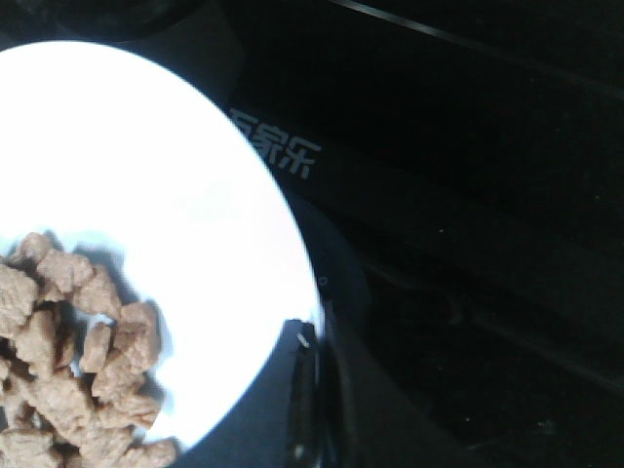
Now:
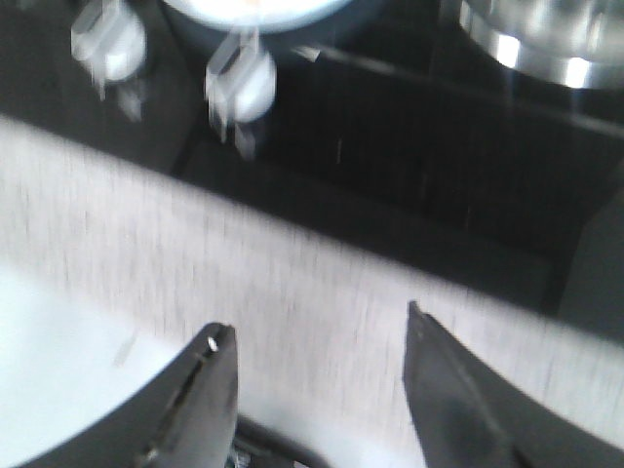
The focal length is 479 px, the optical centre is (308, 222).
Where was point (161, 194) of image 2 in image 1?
out of view
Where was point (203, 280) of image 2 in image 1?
out of view
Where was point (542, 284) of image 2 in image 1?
out of view
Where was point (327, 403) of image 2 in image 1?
out of view
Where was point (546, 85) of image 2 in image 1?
out of view
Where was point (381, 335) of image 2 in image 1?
out of view
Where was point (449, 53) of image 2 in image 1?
out of view
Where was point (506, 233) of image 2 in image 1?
out of view
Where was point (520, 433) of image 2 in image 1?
on the gripper
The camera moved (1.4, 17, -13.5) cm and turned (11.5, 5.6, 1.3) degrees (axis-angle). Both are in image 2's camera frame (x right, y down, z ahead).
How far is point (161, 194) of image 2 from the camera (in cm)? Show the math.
Match in image 1: out of view, so can't triangulate
Depth ≈ 28.9 cm
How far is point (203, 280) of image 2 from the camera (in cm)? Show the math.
Match in image 1: out of view, so can't triangulate
Depth ≈ 26.6 cm
